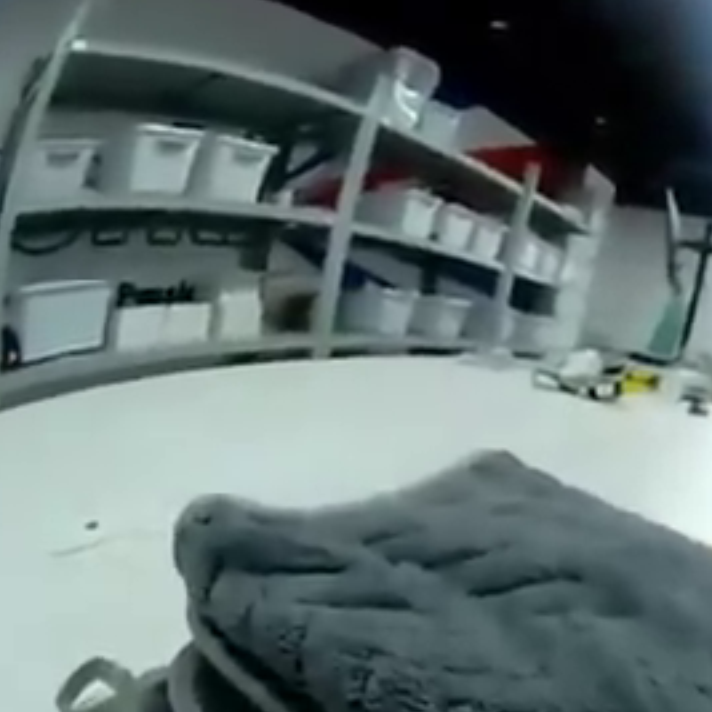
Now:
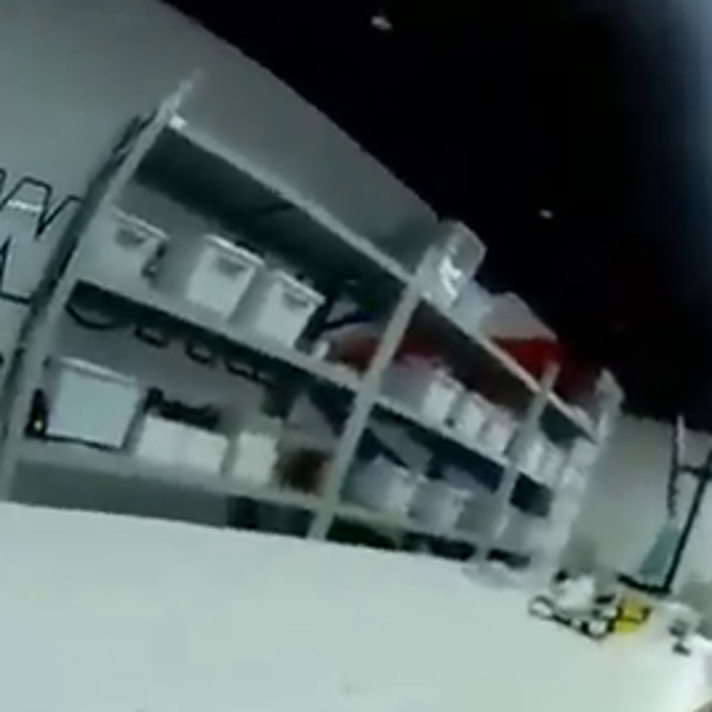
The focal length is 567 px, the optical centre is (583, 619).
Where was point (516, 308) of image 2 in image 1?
[484, 118]
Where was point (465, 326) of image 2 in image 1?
[433, 144]
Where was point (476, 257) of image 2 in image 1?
[430, 77]
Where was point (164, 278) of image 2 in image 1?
[105, 180]
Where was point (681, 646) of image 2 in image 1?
[696, 409]
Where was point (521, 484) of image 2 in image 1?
[519, 285]
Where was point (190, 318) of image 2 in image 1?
[144, 205]
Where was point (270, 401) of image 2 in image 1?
[245, 257]
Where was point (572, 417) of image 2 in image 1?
[561, 214]
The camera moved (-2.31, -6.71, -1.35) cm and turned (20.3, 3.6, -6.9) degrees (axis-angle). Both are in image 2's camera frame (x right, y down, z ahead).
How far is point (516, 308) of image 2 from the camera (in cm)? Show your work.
Same point in image 1: (484, 118)
Lens distortion: too large to triangulate
Depth ≈ 408.2 cm
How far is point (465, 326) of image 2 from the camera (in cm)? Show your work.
Same point in image 1: (433, 144)
Lens distortion: too large to triangulate
Depth ≈ 267.0 cm
